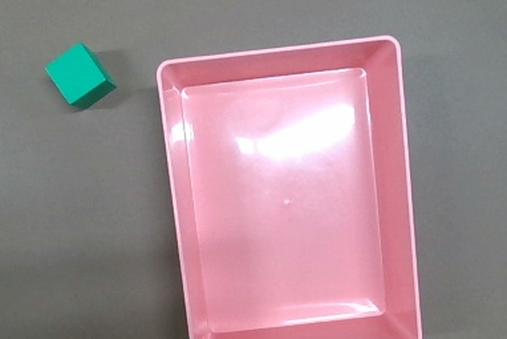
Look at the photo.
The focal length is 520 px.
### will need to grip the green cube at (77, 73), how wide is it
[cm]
5 cm

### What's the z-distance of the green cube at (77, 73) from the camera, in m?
0.54 m

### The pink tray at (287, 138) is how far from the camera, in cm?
60 cm

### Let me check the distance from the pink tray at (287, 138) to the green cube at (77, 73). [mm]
241 mm

